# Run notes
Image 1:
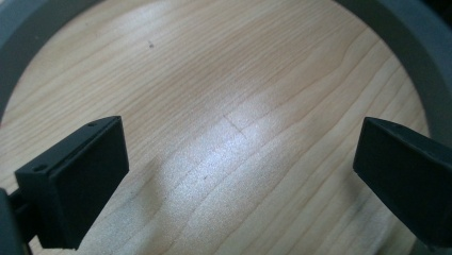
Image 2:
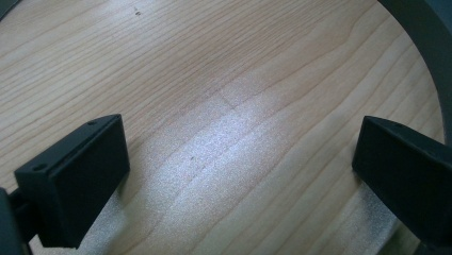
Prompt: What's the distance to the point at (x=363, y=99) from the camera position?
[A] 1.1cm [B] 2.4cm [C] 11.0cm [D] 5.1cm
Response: C

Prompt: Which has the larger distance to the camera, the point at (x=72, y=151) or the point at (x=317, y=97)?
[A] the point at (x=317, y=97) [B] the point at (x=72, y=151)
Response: A

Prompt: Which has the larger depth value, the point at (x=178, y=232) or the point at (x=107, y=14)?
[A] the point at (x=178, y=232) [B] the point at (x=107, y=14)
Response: B

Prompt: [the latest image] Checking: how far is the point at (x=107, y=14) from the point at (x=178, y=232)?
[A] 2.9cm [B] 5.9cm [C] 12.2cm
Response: C

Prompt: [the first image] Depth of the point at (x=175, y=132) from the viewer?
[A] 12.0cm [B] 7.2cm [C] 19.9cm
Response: A

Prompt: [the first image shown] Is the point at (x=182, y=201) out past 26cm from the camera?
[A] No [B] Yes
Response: A

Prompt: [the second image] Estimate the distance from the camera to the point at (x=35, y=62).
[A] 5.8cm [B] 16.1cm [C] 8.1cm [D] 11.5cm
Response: D

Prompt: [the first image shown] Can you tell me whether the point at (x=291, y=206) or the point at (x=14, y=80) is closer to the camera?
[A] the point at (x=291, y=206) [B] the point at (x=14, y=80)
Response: A

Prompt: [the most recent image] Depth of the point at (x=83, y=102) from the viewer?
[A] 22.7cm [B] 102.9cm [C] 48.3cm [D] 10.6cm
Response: D

